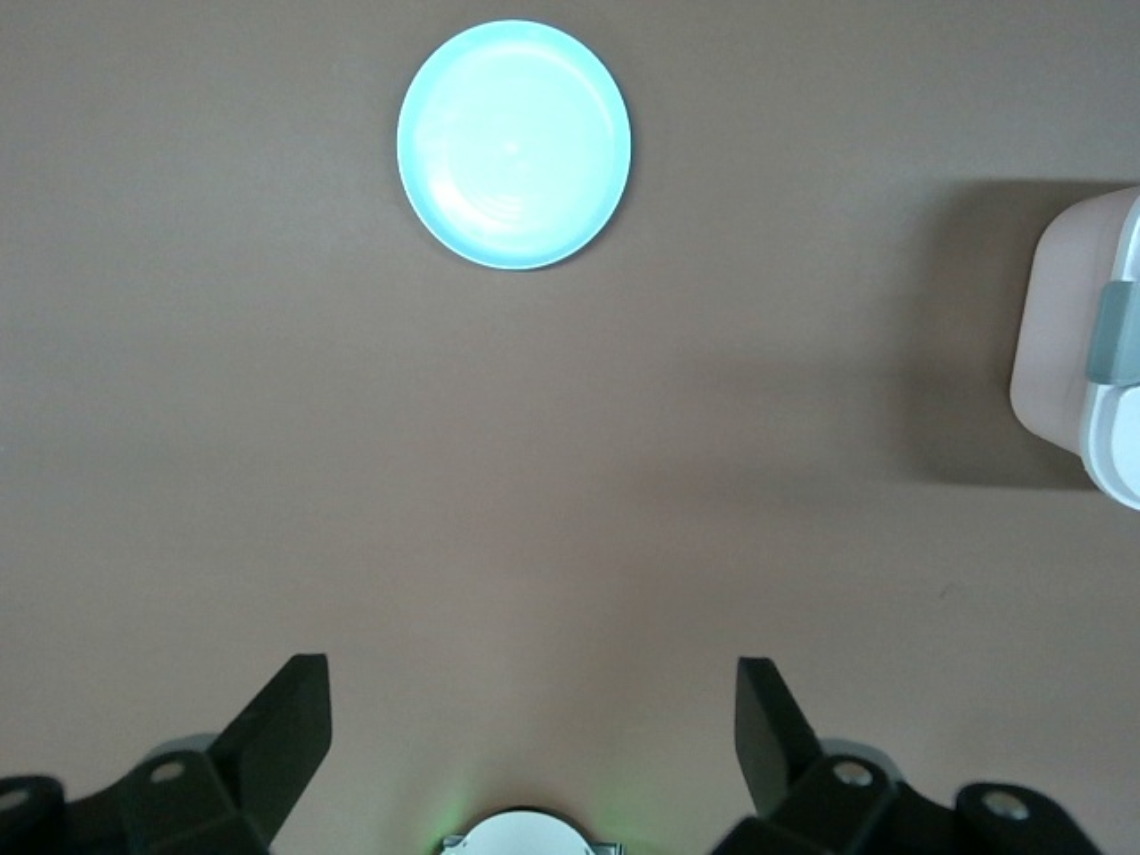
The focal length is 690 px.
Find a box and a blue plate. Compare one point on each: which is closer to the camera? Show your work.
Box: at (1087, 348), depth ≈ 46.8 cm
Blue plate: at (513, 145), depth ≈ 55.2 cm
Depths: 46.8 < 55.2
Closer: box
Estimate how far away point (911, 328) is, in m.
0.580
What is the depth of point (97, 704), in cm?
68.9
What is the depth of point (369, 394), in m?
0.608
